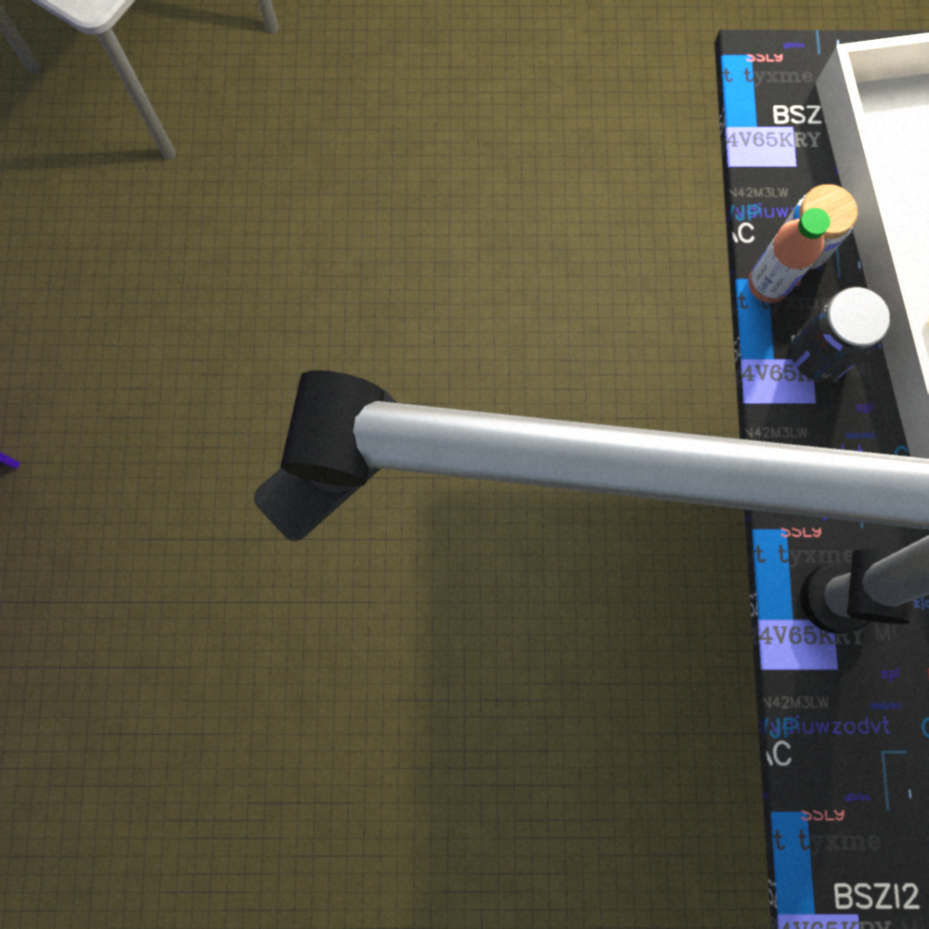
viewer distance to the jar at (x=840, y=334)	107.0 cm
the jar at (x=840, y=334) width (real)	6.9 cm
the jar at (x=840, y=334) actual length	12.7 cm
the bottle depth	109.6 cm
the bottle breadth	4.9 cm
